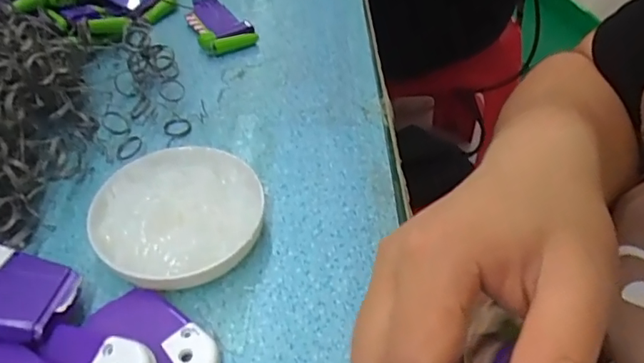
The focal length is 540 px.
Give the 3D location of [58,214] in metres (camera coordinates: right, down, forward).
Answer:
(-0.153, 0.019, 0.313)

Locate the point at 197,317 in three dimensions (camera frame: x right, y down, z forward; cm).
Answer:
(-6.2, 6.7, 26.6)

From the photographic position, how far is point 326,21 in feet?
1.50

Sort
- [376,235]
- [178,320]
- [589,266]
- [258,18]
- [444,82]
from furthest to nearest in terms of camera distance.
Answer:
[444,82], [258,18], [376,235], [178,320], [589,266]

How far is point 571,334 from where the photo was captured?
5.91 inches

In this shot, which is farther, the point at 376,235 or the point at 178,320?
the point at 376,235

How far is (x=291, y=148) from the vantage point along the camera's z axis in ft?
1.15

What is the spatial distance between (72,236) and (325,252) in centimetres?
14.3

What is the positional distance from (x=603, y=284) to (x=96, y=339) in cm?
20.4

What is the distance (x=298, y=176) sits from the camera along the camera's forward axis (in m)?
0.33

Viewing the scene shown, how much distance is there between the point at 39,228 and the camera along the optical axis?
30.0cm

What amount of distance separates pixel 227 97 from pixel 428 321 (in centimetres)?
26.8

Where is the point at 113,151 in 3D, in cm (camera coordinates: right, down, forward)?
(-13.5, -1.9, 34.8)

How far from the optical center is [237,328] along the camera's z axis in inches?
10.31

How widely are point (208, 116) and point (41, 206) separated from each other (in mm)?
117

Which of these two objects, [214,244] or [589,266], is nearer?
[589,266]

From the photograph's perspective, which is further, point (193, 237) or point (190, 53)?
point (190, 53)

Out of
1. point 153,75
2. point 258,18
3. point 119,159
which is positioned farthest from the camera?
point 258,18

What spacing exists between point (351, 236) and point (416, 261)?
0.439 ft

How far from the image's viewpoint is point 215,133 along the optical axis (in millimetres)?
358

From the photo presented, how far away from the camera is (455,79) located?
0.93 metres

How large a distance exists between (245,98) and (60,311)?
198mm

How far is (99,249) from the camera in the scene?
27.2cm
